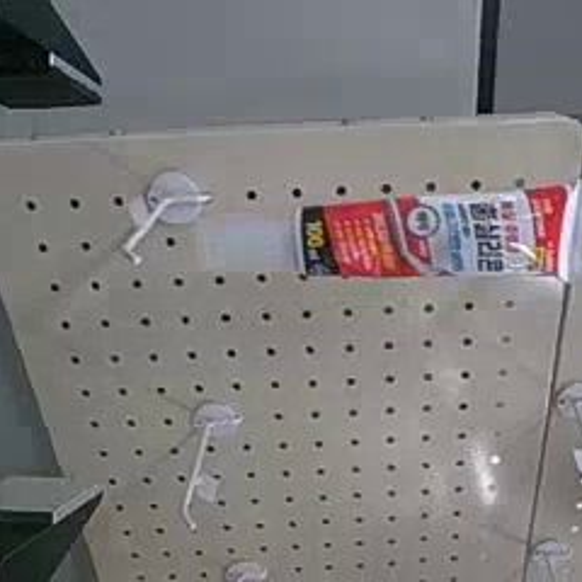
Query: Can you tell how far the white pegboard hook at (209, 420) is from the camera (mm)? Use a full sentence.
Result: From the lens, the white pegboard hook at (209, 420) is about 405 millimeters away.
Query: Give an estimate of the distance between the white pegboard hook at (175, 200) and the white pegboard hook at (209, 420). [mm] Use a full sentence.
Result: The white pegboard hook at (175, 200) and the white pegboard hook at (209, 420) sit about 173 millimeters from each other.
